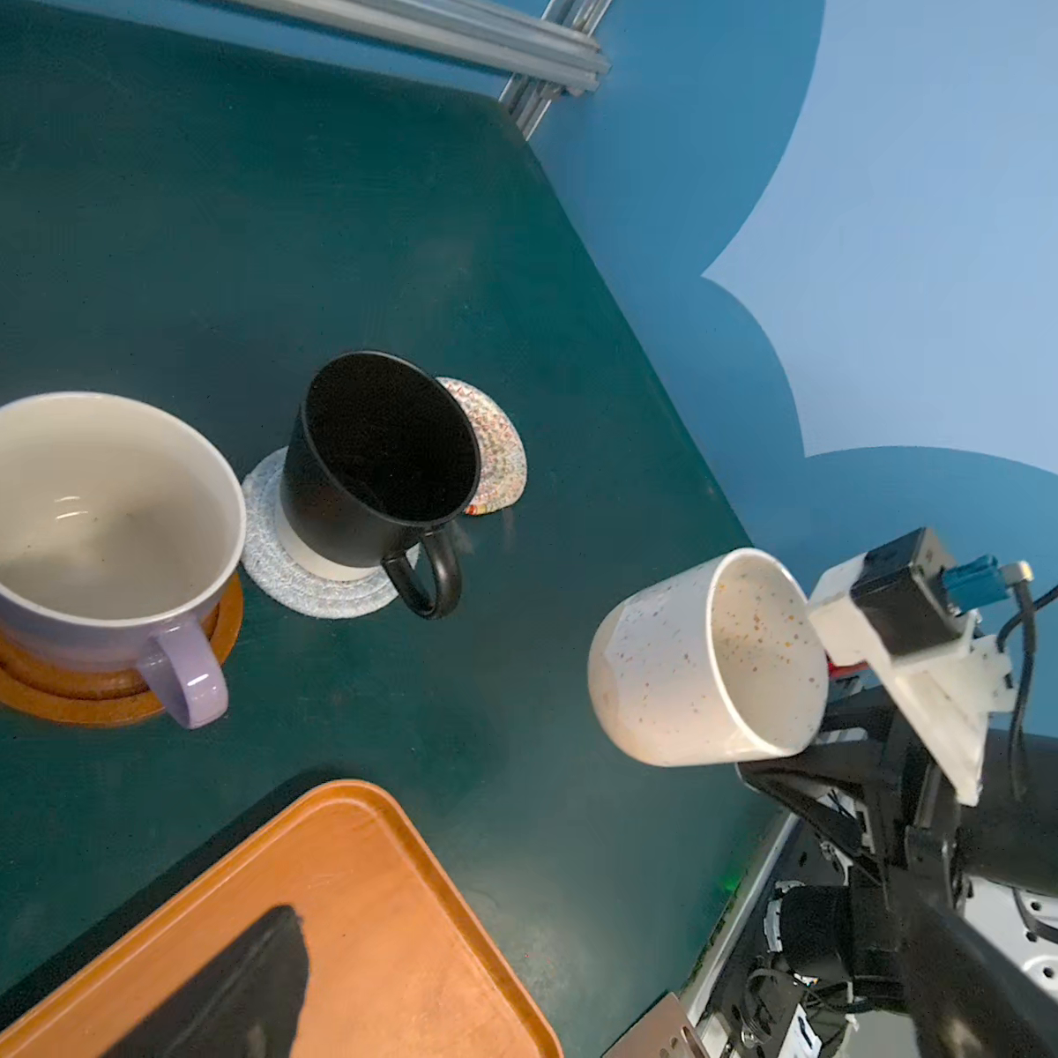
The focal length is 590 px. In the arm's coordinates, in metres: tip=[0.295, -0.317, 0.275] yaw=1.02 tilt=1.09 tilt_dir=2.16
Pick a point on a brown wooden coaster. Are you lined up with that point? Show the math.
Brown wooden coaster: at (41, 681)
Where the gripper would land, going straight down: (248, 917)
Error right in the picture ≈ -0.101 m
Error up in the picture ≈ 0.084 m
Picture right, in the arm's axes = (cos(yaw), sin(yaw)) = (cos(1.02), sin(1.02)) = (0.523, 0.852)
Picture up, in the arm's axes = (-sin(yaw), cos(yaw)) = (-0.852, 0.523)
Move = error right × picture right + error up × picture up = -0.101 × (0.523, 0.852) + 0.084 × (-0.852, 0.523) = (-0.124, -0.042) m
Target = tip + move = (0.295, -0.317) + (-0.124, -0.042) = (0.171, -0.359) m
Length of the move = √((-0.124)² + (-0.042)²) = 0.131 m
Lined up (within 0.02 m)? 0.131 ≥ 0.02, so no
